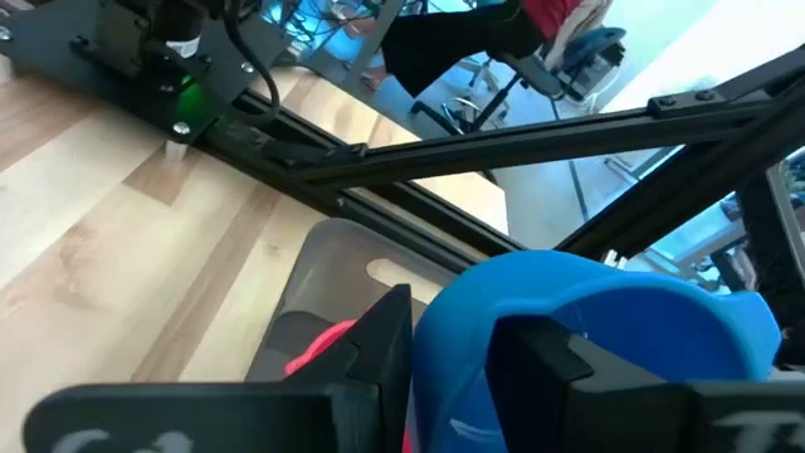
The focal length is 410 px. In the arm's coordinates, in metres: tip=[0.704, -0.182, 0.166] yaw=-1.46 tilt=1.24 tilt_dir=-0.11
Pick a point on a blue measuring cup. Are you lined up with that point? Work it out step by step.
Blue measuring cup: pixel (604, 320)
Where the gripper would land if lowered straight down: (444, 302)
Offset right in the image ~ 0.037 m
Offset up in the image ~ -0.004 m
Image right, in the arm's axes = (cos(yaw), sin(yaw)) = (cos(-1.46), sin(-1.46)) = (0.111, -0.994)
Image up, in the arm's axes = (-sin(yaw), cos(yaw)) = (0.994, 0.111)
Move = offset right * image right + offset up * image up = 0.037 * (0.111, -0.994) + (-0.004) * (0.994, 0.111) = (0.000, -0.037) m
New position = tip + move = (0.704, -0.182) + (0.000, -0.037) = (0.704, -0.219) m
Length of the move = sqrt(0.000**2 + (-0.037)**2) = 0.037 m
Lined up (within 0.02 m)? 0.037 >= 0.02, so no
